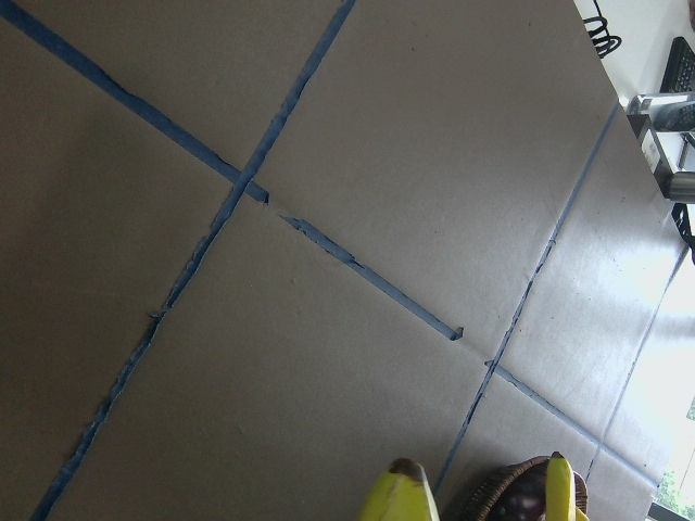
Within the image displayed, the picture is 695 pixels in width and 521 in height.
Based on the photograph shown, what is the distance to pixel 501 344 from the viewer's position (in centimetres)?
60.8

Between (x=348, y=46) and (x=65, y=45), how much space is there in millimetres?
201

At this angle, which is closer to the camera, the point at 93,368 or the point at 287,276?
the point at 93,368

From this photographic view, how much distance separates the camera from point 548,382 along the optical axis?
0.700 meters

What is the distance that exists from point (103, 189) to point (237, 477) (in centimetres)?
24.5

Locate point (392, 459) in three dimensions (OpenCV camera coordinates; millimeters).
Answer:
(46, 202, 520)

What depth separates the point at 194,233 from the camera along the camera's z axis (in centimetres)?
34.7

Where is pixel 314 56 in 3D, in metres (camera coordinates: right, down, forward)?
(-0.025, -0.155, 0.379)

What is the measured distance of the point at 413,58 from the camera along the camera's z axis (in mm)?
440

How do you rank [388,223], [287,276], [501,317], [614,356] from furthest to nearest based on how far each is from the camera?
[614,356]
[501,317]
[388,223]
[287,276]

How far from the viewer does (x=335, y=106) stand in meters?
0.399

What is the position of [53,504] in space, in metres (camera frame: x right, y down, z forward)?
(-0.188, 0.154, 0.320)

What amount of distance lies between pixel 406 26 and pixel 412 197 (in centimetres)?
14.6

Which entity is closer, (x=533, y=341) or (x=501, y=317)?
(x=501, y=317)

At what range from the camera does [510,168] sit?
55.6 cm

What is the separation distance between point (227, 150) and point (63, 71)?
10.6cm

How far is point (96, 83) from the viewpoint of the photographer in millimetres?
294

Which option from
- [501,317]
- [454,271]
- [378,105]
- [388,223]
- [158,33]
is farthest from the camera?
[501,317]

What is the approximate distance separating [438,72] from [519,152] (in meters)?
0.155

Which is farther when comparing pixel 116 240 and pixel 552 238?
pixel 552 238

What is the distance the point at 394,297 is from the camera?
480 millimetres

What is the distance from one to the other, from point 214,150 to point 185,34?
2.90 inches

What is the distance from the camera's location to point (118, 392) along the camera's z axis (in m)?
0.334
